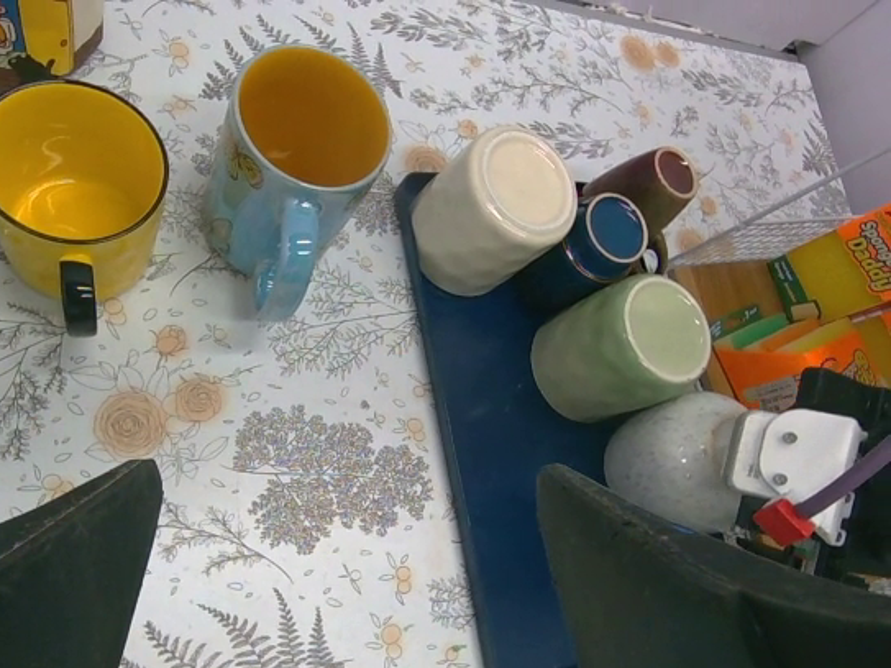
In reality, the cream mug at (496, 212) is 10.9 cm wide.
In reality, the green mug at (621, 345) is 11.5 cm wide.
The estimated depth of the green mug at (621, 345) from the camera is 39.7 cm.
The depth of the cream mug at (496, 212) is 38.3 cm.
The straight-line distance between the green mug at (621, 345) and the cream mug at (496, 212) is 11.3 cm.
